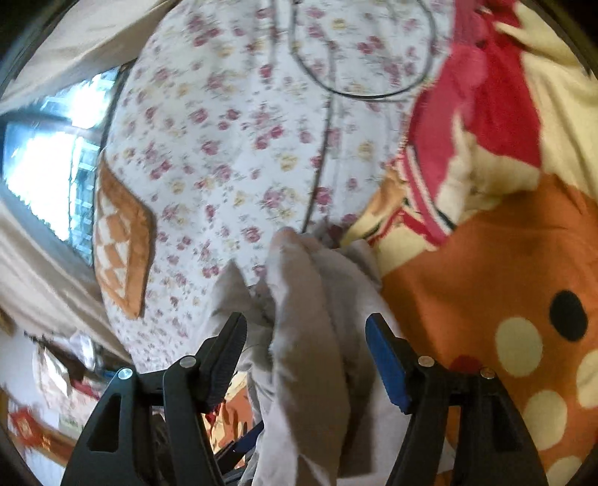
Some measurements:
<question>I'd like the distance from the camera to pixel (x=149, y=385). Round it. Spell it out.</question>
<answer>Six centimetres</answer>
<question>Does this frame include the orange checked pillow?</question>
<answer>Yes</answer>
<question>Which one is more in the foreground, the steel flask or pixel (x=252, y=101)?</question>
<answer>Not in frame</answer>
<question>I need to know which of pixel (x=410, y=412) and pixel (x=139, y=314) is farther from the camera.</question>
<answer>Pixel (x=139, y=314)</answer>
